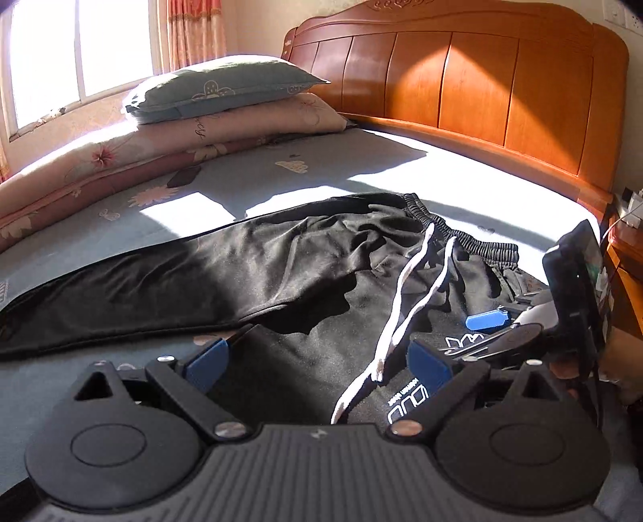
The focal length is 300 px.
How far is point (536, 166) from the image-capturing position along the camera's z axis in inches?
25.80

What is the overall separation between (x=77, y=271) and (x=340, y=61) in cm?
133.4

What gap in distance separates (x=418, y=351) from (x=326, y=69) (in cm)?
150.6

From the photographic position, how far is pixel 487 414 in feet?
0.177

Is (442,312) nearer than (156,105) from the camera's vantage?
Yes

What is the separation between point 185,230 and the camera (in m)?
0.520

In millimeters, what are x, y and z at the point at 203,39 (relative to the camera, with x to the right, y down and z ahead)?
(-888, -1801, 1681)

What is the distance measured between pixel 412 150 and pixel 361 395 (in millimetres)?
843

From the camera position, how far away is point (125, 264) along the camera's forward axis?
16.99 inches

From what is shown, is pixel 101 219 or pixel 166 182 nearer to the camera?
pixel 101 219

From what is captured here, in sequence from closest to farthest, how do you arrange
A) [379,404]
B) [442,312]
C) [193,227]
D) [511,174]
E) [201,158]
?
[379,404] → [442,312] → [193,227] → [511,174] → [201,158]

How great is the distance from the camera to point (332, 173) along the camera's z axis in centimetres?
71.8

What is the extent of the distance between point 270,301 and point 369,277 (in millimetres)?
126

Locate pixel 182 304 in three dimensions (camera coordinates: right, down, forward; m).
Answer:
(-0.178, 0.044, 0.363)

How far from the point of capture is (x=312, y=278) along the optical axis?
366 millimetres

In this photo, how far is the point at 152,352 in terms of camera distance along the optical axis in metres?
0.297

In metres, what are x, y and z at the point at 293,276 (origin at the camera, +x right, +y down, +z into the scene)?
(-0.033, 0.007, 0.399)

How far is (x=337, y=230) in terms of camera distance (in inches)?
18.53

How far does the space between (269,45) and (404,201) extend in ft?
6.408

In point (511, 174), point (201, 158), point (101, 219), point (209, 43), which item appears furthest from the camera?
point (209, 43)

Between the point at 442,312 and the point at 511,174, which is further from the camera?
the point at 511,174

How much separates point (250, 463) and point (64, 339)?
417mm

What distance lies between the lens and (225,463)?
44 millimetres
